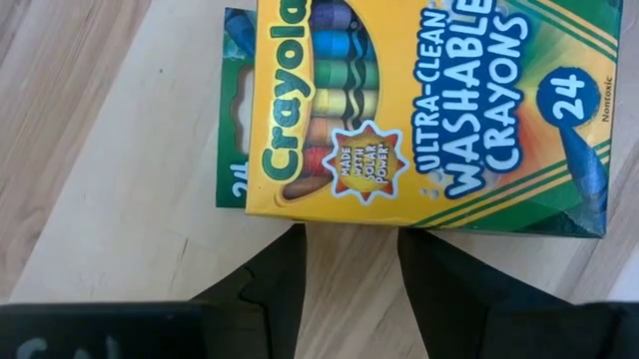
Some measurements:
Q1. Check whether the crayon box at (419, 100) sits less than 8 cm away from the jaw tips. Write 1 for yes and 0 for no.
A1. 1

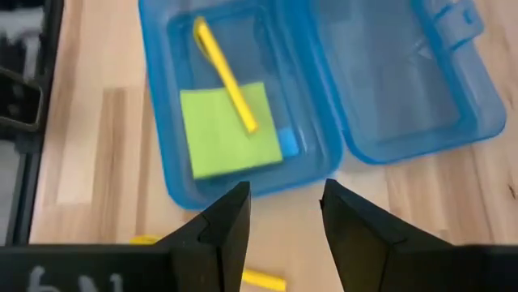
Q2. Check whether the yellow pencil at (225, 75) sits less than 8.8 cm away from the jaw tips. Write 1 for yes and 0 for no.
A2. 0

